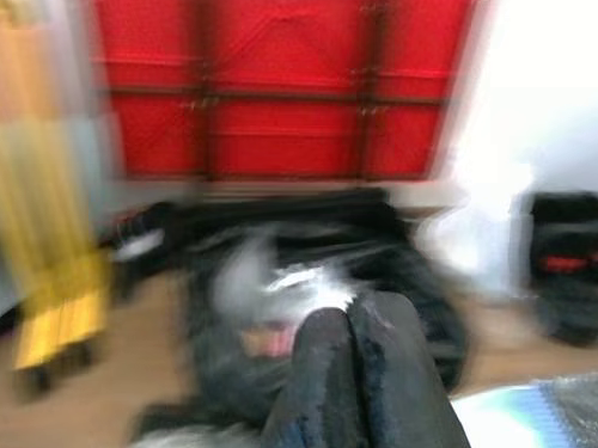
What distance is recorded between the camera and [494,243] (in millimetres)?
1201

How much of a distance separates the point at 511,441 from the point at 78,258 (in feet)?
2.912

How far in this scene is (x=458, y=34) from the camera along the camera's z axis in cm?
112.2

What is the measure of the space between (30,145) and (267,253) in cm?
46.0

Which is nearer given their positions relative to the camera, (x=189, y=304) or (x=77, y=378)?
(x=189, y=304)

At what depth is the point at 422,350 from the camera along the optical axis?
0.245ft

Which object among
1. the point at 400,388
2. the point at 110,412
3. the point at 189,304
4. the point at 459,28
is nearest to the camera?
the point at 400,388

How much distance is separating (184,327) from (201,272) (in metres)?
0.111

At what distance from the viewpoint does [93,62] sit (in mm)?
1040

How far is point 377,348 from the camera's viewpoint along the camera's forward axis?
0.074 metres

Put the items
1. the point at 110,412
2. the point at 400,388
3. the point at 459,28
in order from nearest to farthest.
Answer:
the point at 400,388
the point at 110,412
the point at 459,28

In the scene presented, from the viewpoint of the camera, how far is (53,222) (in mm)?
961

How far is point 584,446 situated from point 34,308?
0.994 m

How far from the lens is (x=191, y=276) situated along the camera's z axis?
2.716 feet

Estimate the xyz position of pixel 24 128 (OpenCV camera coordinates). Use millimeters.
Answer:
(-472, -164, 857)

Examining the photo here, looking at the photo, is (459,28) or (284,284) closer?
(284,284)

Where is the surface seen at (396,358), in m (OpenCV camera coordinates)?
(0.015, 0.020, 0.071)

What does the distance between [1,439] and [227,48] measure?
86.9 centimetres

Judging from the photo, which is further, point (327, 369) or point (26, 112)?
point (26, 112)

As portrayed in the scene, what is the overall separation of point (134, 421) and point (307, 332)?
929 mm

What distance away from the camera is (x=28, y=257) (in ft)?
3.100

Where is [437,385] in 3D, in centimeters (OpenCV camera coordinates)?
(2.0, 2.4, 6.9)

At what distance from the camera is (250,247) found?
865mm
